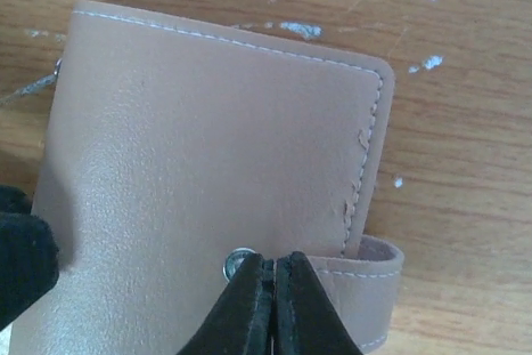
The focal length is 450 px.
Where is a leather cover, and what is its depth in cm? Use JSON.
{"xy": [203, 140], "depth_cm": 9.5}
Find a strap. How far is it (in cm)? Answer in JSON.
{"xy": [360, 285], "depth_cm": 9.6}
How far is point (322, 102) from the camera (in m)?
0.096
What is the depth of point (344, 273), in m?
0.095
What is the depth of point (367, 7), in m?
0.116
